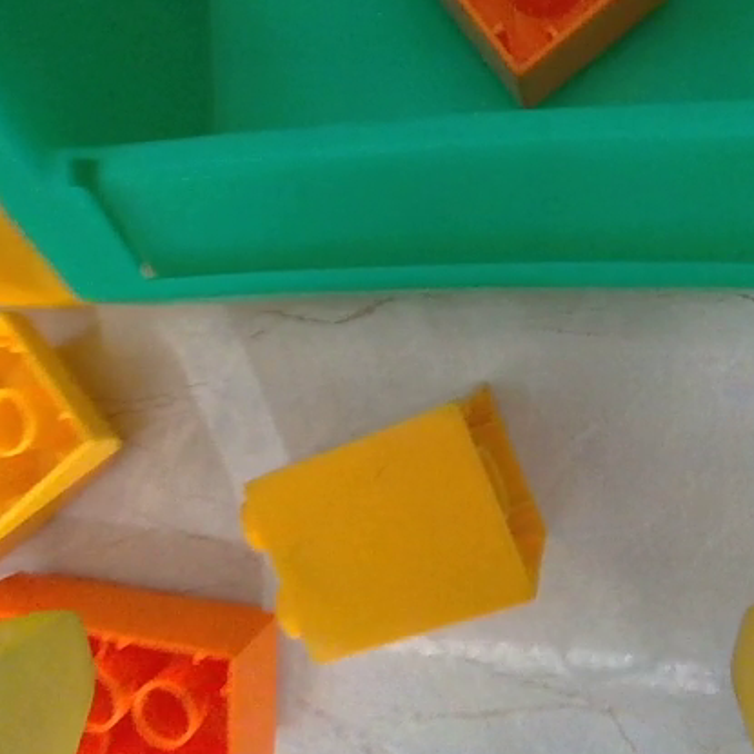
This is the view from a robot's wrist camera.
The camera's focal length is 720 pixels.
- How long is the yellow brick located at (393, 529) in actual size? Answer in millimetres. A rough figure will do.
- 49 mm
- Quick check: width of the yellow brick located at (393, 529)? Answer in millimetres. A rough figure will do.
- 31 mm
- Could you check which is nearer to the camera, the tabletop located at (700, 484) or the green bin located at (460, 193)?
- the green bin
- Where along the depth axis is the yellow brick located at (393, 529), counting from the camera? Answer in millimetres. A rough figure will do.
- 108 mm
